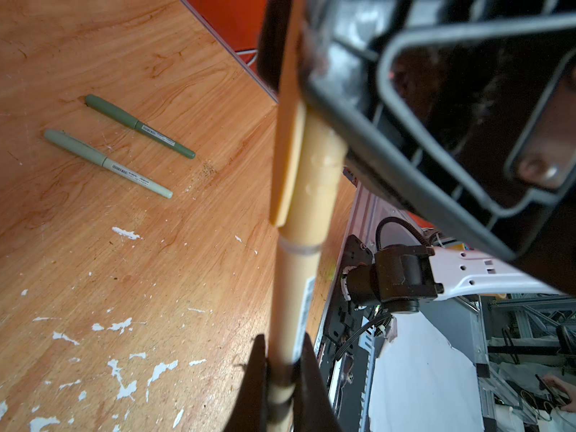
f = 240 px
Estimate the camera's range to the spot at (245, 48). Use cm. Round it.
54 centimeters
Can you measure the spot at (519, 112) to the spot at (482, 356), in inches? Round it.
33 inches
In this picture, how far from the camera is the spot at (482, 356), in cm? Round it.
67 centimeters
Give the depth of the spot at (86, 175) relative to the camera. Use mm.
263 millimeters
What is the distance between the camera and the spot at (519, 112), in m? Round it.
0.06 meters
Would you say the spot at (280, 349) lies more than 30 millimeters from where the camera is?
Yes
